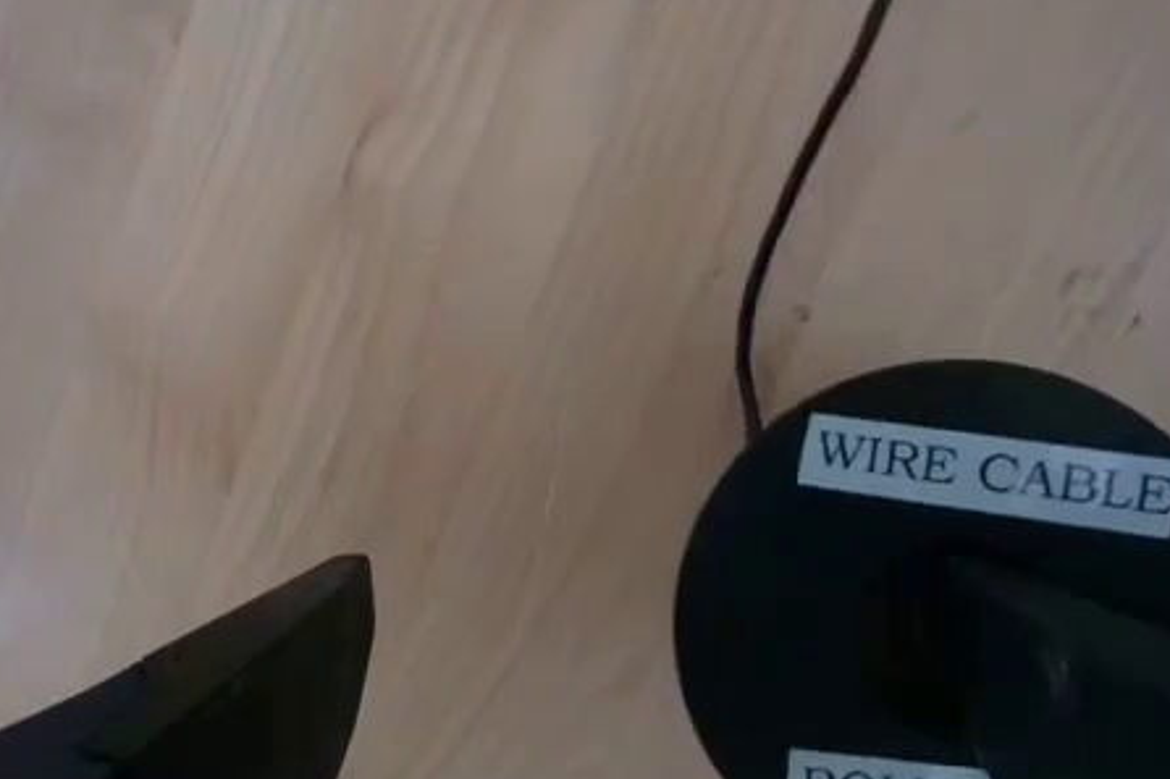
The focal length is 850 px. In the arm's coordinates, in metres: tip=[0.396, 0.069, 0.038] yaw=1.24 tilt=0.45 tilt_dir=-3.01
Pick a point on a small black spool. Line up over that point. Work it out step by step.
Small black spool: pixel (809, 636)
Spot straight below the gripper: (675, 571)
Gap right in the picture: about 0.020 m
Gap up in the picture: about -0.005 m
Picture right, in the arm's axes = (cos(yaw), sin(yaw)) = (cos(1.24), sin(1.24)) = (0.325, 0.946)
Picture up, in the arm's axes = (-sin(yaw), cos(yaw)) = (-0.946, 0.325)
Move = gap right * picture right + gap up * picture up = 0.020 * (0.325, 0.946) + (-0.005) * (-0.946, 0.325) = (0.011, 0.017) m
New position = tip + move = (0.396, 0.069) + (0.011, 0.017) = (0.407, 0.086) m
Length of the move = sqrt(0.011^2 + 0.017^2) = 0.02025 m
Lined up before moving (within 0.02 m)? 0.02025 >= 0.02, so no
